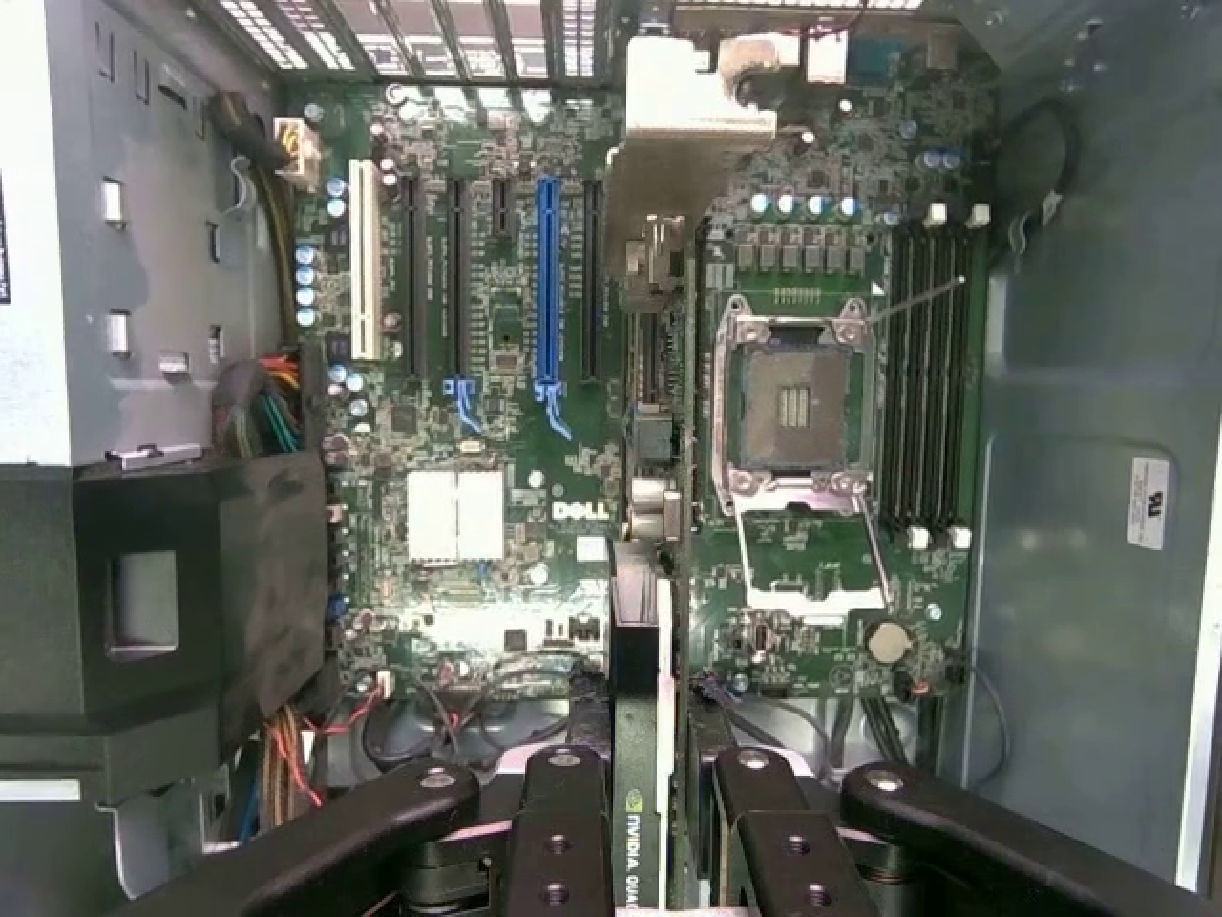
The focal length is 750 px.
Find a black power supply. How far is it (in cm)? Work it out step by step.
Position in the image: (163, 595)
Edges: (163, 467), (163, 786)
Span in pixels = 786 − 467 = 319 px
True span ≈ 10.0 cm
Distance from the camera = focal length × true span / span in pixels = 750 × 10.0 / 319 = 23.5 cm
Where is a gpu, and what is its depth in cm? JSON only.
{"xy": [640, 660], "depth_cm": 13.2}
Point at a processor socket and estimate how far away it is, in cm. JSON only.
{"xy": [800, 409], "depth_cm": 35.5}
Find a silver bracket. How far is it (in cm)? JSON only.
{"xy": [697, 86], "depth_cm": 10.9}
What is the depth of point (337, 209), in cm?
33.2
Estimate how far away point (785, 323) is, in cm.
34.8
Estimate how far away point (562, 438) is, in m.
0.35
